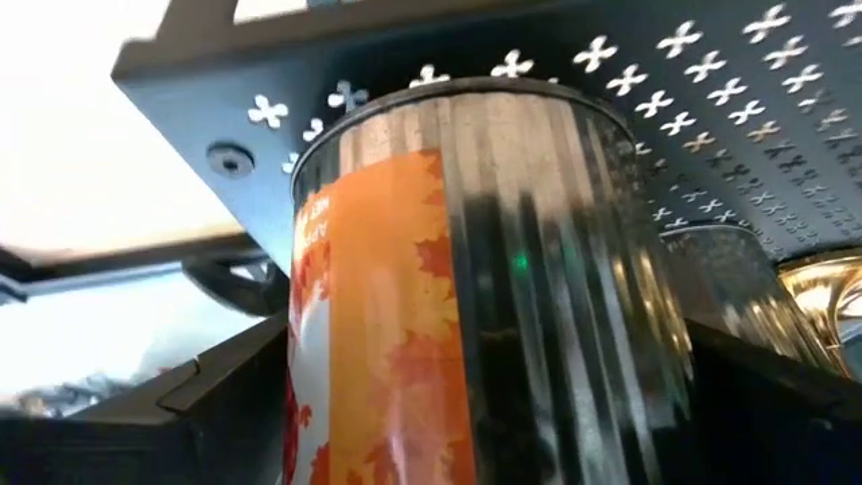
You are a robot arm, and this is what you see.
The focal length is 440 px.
Q: If you want to line up with the orange leaf-print label at [404, 280], is it a left or a right move?
A: left
